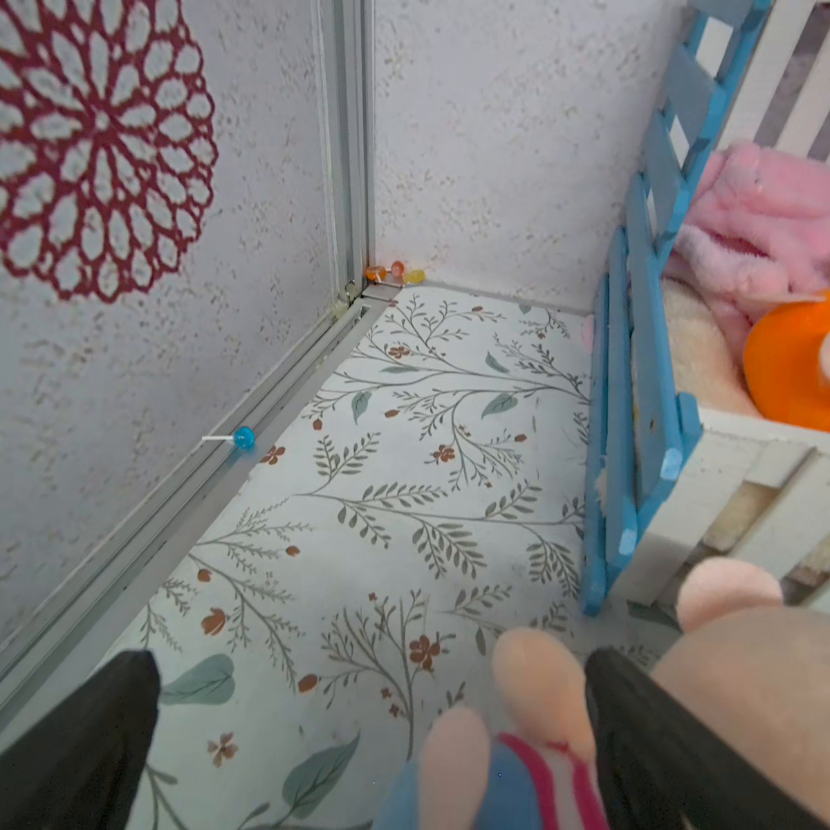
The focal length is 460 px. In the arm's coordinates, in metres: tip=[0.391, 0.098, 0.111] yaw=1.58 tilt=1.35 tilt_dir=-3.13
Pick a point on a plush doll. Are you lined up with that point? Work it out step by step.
Plush doll: pixel (754, 705)
Spot straight below the gripper: (383, 816)
Offset right in the picture ≈ 0.082 m
Offset up in the picture ≈ -0.002 m
Picture right, in the arm's axes = (cos(yaw), sin(yaw)) = (cos(1.58), sin(1.58)) = (-0.009, 1.000)
Picture up, in the arm's axes = (-sin(yaw), cos(yaw)) = (-1.000, -0.009)
Move = offset right × picture right + offset up × picture up = 0.082 × (-0.009, 1.000) + (-0.002) × (-1.000, -0.009) = (0.001, 0.082) m
New position = tip + move = (0.391, 0.098) + (0.001, 0.082) = (0.392, 0.180) m
Length of the move = √(0.001² + 0.082²) = 0.082 m
Lined up (within 0.02 m)? 0.082 ≥ 0.02, so no
